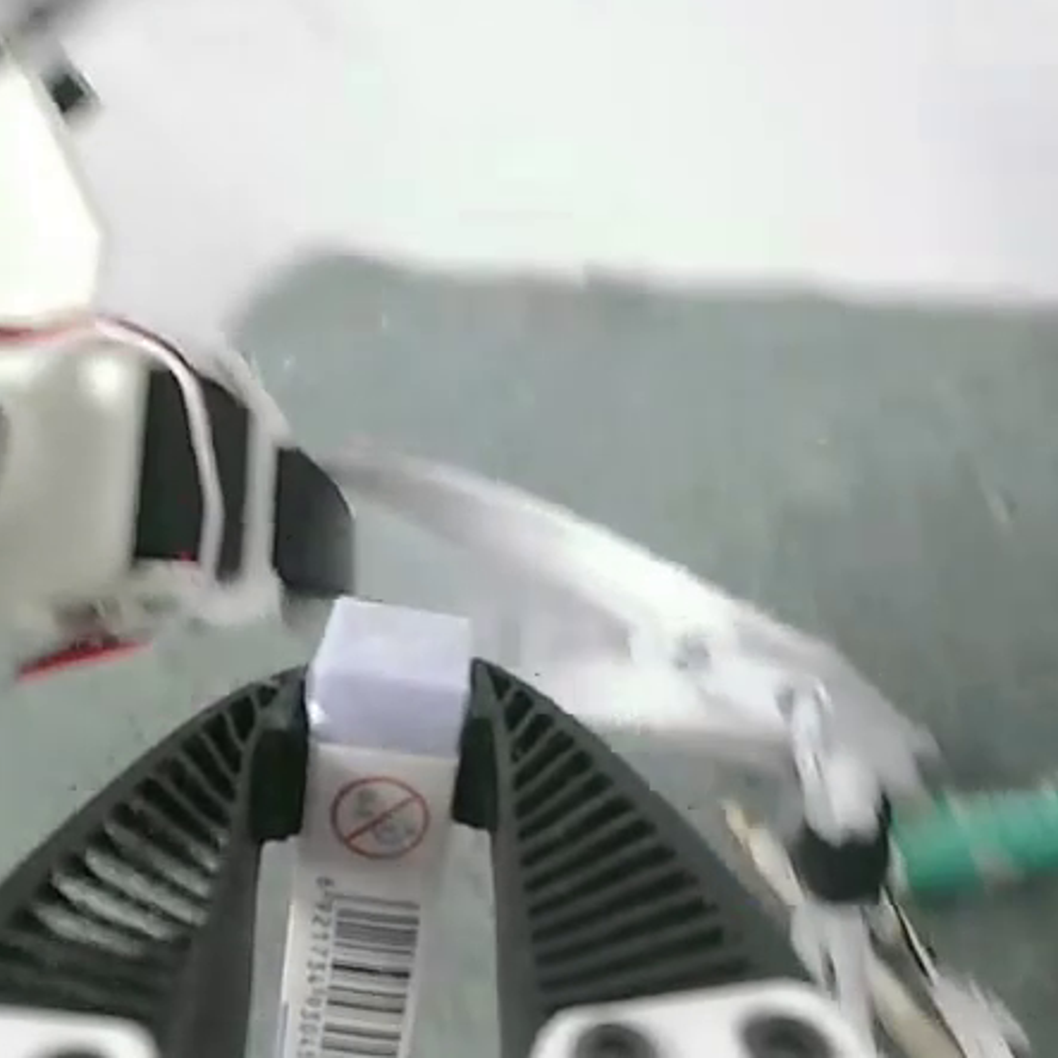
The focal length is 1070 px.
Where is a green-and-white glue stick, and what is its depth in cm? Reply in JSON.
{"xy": [963, 844], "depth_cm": 31.0}
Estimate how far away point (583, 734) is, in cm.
11.1
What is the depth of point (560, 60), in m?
0.525
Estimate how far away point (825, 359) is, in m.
0.483
